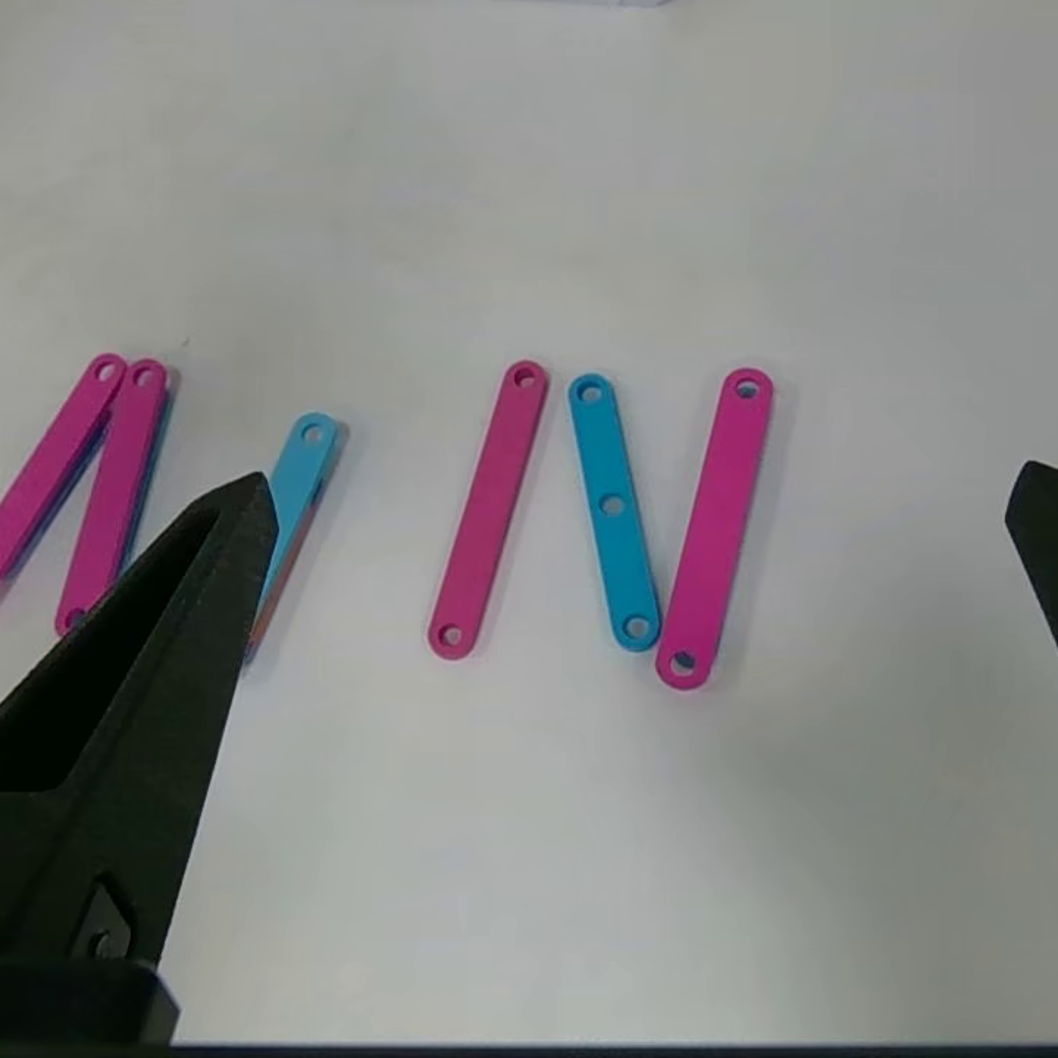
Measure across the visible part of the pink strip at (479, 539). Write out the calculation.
True size ≈ 12.7 cm
Edge pixels: (446, 657), (531, 362)
Size in the image = √((531 − 446)² + (657 − 362)²) = 307 px
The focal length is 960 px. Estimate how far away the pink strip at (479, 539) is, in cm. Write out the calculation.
Depth = focal length × true size ÷ size in the image = 960 × 12.7 ÷ 307 = 39.7 cm
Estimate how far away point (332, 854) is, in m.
0.342
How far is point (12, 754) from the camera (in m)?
0.083
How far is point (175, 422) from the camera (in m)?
0.424
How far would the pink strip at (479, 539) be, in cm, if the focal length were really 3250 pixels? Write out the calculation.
Depth = focal length × true size ÷ size in the image = 3250 × 12.7 ÷ 307 = 134.4 cm
